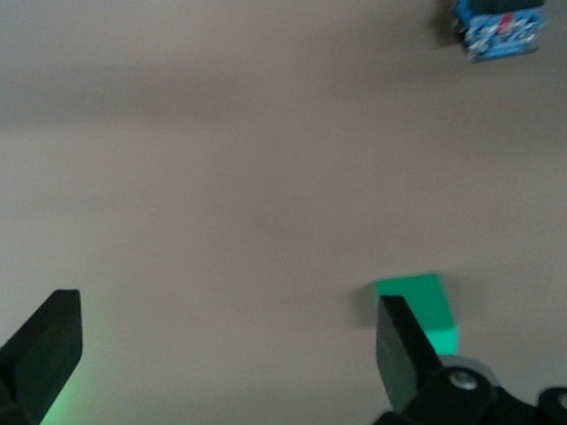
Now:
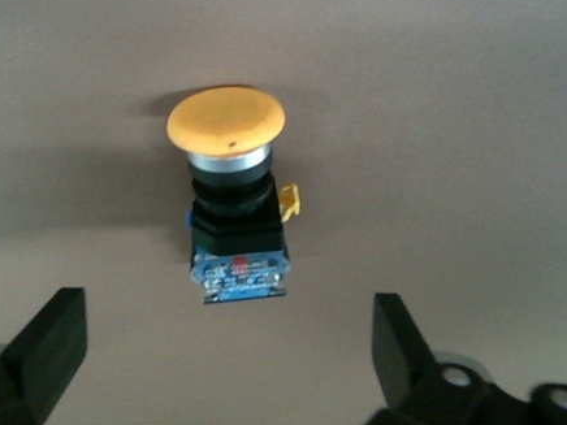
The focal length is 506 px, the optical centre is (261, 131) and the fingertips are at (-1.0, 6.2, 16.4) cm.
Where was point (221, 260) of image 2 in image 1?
[492, 20]
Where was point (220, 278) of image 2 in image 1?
[488, 38]
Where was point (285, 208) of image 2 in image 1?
out of view
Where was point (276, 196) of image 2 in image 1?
out of view
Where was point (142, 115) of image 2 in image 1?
out of view
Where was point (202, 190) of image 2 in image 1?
out of view
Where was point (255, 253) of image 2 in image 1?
[521, 10]
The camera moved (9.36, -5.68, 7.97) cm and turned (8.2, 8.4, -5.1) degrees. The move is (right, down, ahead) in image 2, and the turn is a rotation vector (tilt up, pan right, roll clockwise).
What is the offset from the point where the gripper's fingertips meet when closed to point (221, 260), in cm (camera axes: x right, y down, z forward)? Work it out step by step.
Match in image 1: (492, 20)
Lens distortion: small
With the camera's turn undone = (492, 20) rotated by (-8.2, -8.4, 5.1) degrees = (409, 114)
Parallax in x = 409 - 221 = 188 px
Pixels from centre = 409 - 261 = 148 px
Depth = (focal length * move right - pixels from centre * move ahead) / parallax = (506 * 9.36 - 148 * 7.97) / 188 = (4736.16 - 1179.56) / 188 = 3556.6 / 188 = 18.9 cm
Right of the camera = (x - centre x) * depth / focal length = (221 - 261) * 18.9 / 506 = -1.5 cm
Down from the camera = (y - centre y) * depth / focal length = (260 - 131) * 18.9 / 506 = 4.8 cm
Offset = (right, down, depth) - fingertips = (-1.5, 4.8, 18.9) - (-1.0, 6.2, 16.4) = (-0.5, -1.4, 2.5) cm
Is that point where the fingertips would close? no
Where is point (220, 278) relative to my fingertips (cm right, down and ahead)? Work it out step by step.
Match in image 1: (488, 38)
Lens distortion: small
With the camera's turn undone = (488, 38) rotated by (-8.2, -8.4, 5.1) degrees = (405, 130)
Parallax in x = 405 - 220 = 185 px
Pixels from centre = 405 - 261 = 144 px
Depth = (focal length * move right - pixels from centre * move ahead) / parallax = (506 * 9.36 - 144 * 7.97) / 185 = (4736.16 - 1147.68) / 185 = 3588.48 / 185 = 19.4 cm
Right of the camera = (x - centre x) * depth / focal length = (220 - 261) * 19.4 / 506 = -1.6 cm
Down from the camera = (y - centre y) * depth / focal length = (278 - 131) * 19.4 / 506 = 5.6 cm
Offset = (right, down, depth) - fingertips = (-1.6, 5.6, 19.4) - (-1.0, 6.2, 16.4) = (-0.6, -0.6, 3.0) cm
Is that point where the fingertips would close? no
